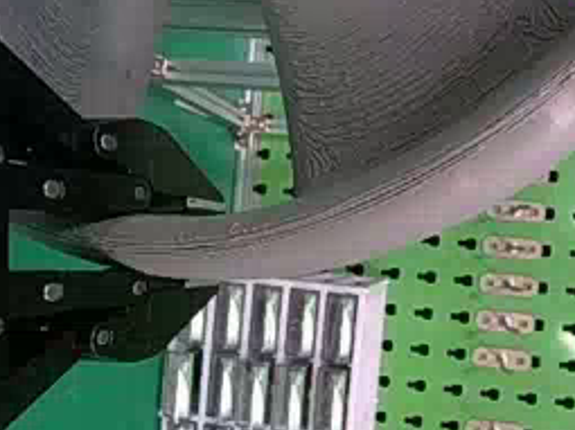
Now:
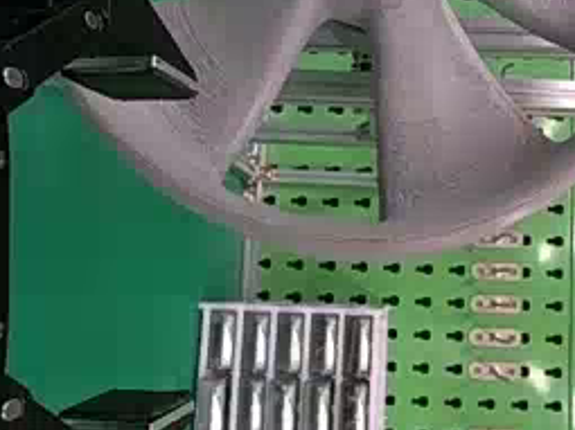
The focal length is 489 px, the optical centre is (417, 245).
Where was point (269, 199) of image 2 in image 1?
[263, 152]
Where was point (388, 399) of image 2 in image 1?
[382, 380]
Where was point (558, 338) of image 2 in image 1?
out of view
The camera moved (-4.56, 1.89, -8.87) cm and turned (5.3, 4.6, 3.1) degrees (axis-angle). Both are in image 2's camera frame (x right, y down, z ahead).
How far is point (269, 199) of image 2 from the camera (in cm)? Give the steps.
In image 1: (263, 152)
Lens distortion: small
Corrected for the turn = (263, 152) rotated by (-5.3, -4.6, -3.1) degrees = (217, 206)
Shift in x = 217 − 269 = -52 px
Pixels from centre = 217 − 417 = -200 px
Depth = (focal length × move right − pixels from centre × move ahead) / shift = (489 × (-4.56) − (-200) × (-8.87)) / (-52) = (-2229.84 − 1774) / (-52) = -4003.84 / (-52) = 77.0 cm
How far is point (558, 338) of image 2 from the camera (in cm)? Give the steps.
In image 1: out of view, so can't triangulate
Estimated depth ≈ 73.9 cm
